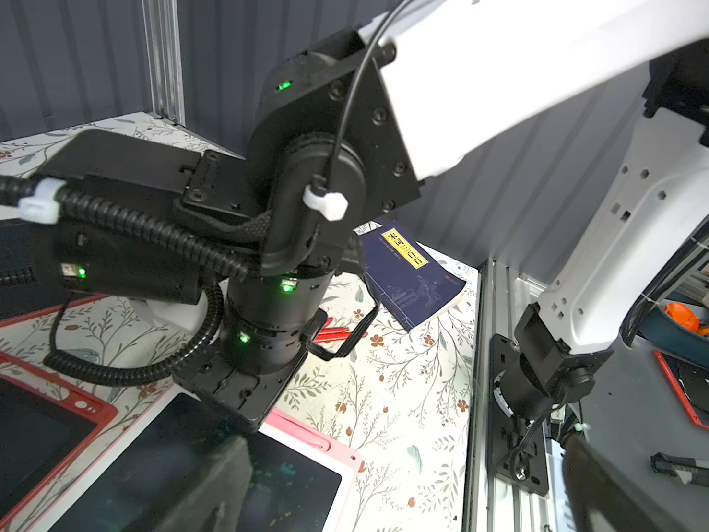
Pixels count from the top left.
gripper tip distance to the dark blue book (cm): 40.4
